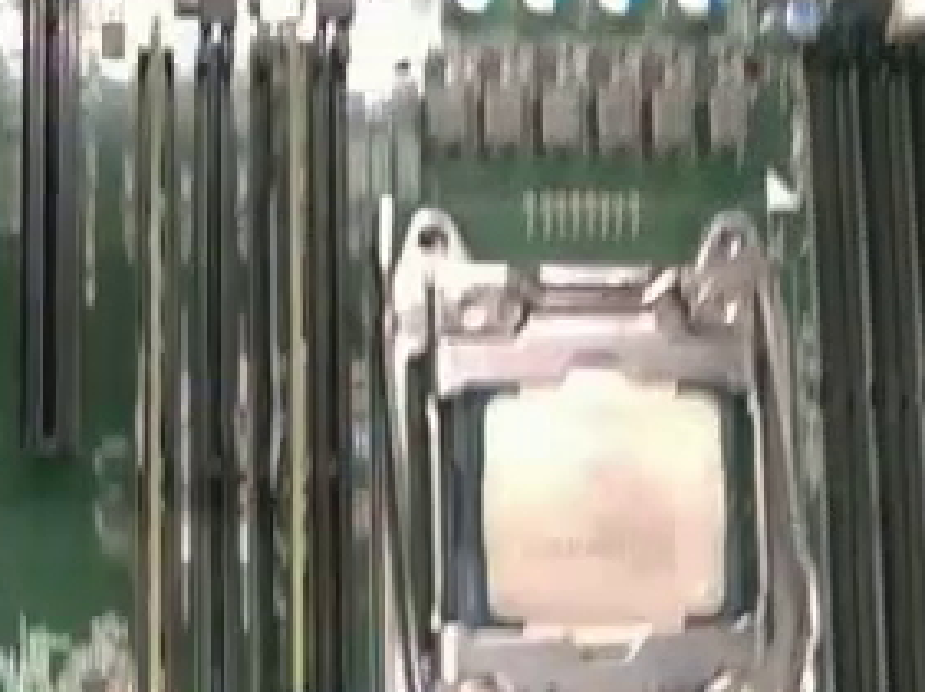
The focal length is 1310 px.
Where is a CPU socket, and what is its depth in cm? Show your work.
Location: (597, 575)
Endpoints: (395, 505), (796, 496)
Apparent size = sqrt((796 - 395)^2 + (505 - 496)^2) = 401 px
Real size ≈ 7.3 cm
Depth = focal length * real size / apparent size = 1310 * 7.3 / 401 = 23.8 cm
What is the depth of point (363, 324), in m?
0.234
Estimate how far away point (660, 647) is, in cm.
22.7
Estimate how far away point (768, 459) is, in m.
0.235
